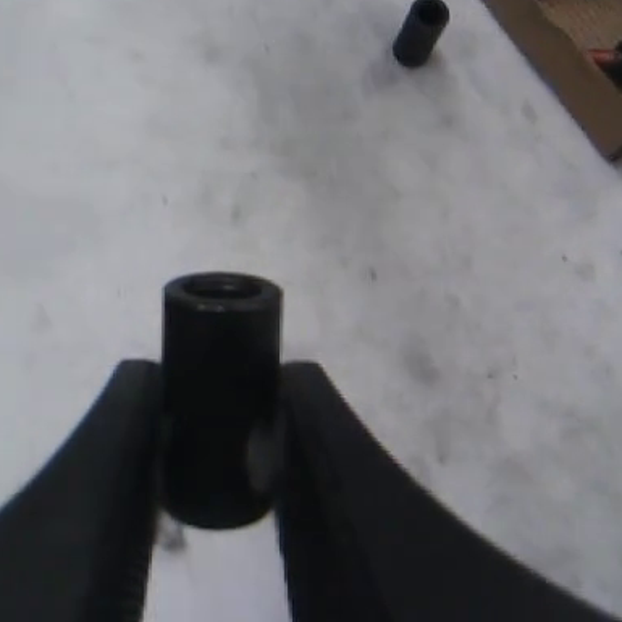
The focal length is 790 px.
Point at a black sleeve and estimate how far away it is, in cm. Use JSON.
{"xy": [218, 330], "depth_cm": 10.8}
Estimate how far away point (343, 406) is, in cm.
9.9
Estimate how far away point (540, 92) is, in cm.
38.0
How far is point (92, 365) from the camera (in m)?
0.336
